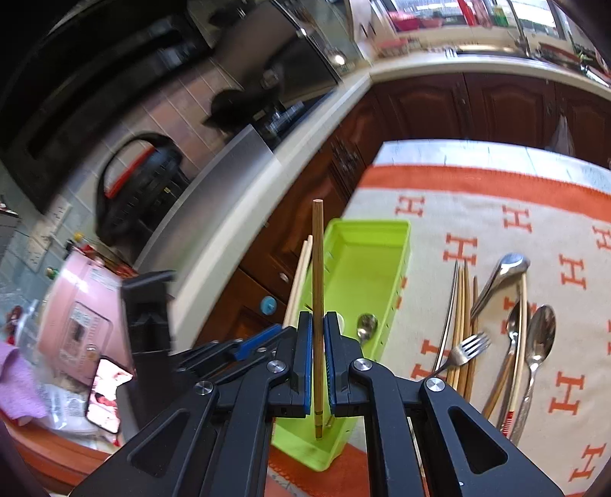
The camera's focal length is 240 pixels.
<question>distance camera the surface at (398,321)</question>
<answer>26.2 centimeters</answer>
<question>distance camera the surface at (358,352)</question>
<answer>9.0 centimeters</answer>
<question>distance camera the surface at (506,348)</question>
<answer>17.7 centimeters</answer>
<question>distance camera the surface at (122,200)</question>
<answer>34.6 centimeters</answer>
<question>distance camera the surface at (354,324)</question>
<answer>28.6 centimeters</answer>
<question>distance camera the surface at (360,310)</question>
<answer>29.3 centimeters</answer>
